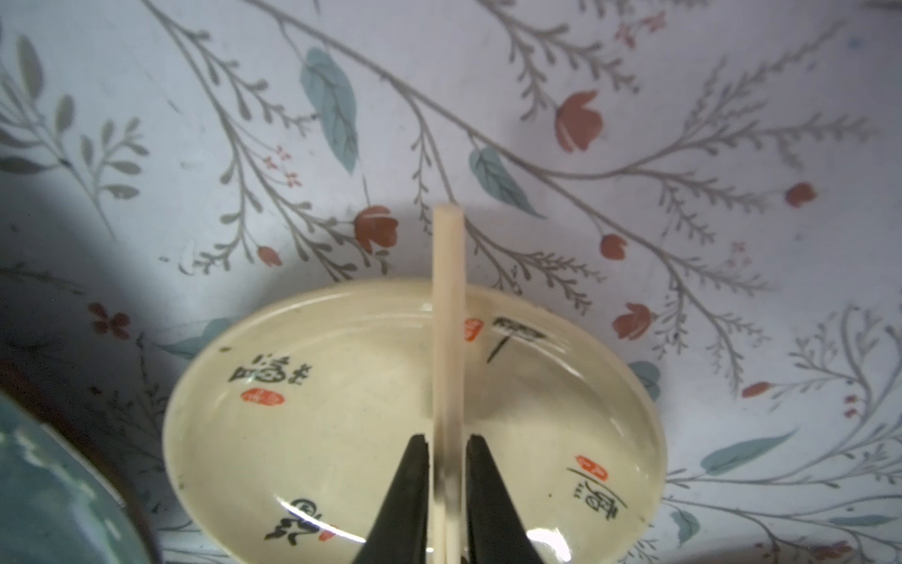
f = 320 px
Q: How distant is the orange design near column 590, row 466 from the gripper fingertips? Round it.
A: Close to 5 cm.
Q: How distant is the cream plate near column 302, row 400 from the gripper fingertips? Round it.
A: Close to 5 cm.
